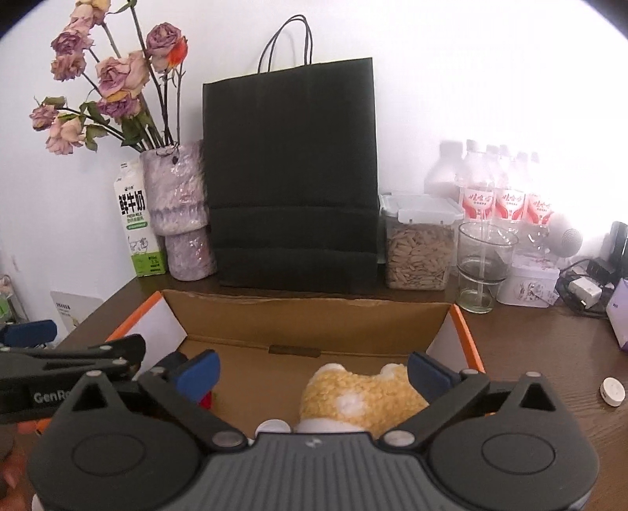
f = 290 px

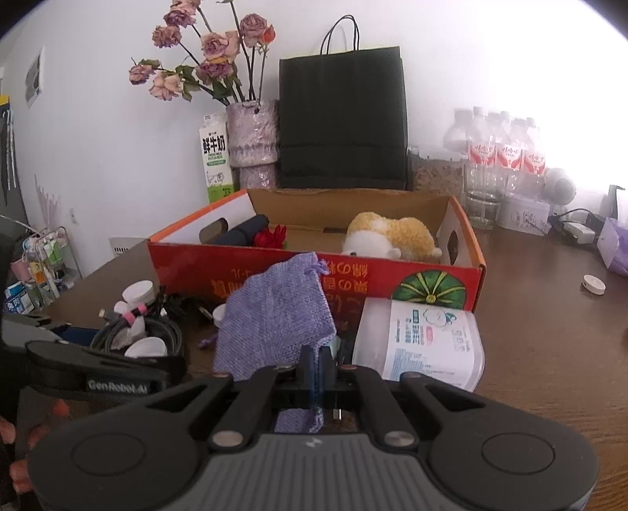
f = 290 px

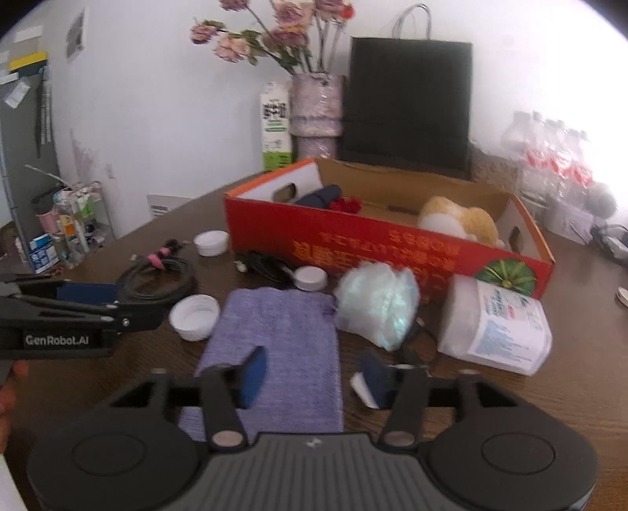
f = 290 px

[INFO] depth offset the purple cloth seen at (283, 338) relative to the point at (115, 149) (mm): -903
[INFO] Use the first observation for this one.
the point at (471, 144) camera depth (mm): 364
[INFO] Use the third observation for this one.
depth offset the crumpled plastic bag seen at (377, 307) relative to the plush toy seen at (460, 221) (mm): -108
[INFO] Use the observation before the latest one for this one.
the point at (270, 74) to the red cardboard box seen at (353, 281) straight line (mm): 628
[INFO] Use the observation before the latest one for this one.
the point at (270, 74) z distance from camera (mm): 570
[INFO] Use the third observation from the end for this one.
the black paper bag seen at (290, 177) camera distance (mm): 379
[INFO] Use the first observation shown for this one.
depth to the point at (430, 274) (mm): 407
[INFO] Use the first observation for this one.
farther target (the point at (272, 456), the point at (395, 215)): point at (395, 215)
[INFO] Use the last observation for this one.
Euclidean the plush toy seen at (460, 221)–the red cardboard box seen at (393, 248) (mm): 122
